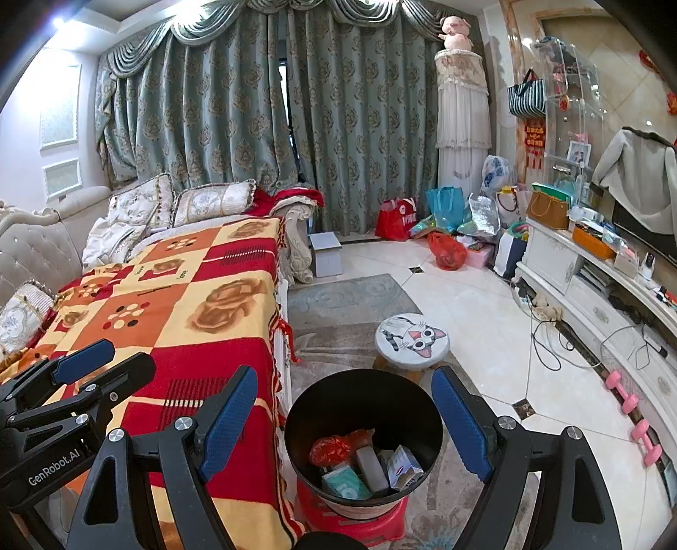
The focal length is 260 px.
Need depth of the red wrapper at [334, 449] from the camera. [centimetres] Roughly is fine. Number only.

38

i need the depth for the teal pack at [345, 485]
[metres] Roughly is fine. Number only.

0.35

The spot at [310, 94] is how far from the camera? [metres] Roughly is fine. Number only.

1.57

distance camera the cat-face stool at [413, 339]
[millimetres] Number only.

872

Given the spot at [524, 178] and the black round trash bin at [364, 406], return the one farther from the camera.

spot at [524, 178]

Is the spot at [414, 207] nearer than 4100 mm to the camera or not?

yes

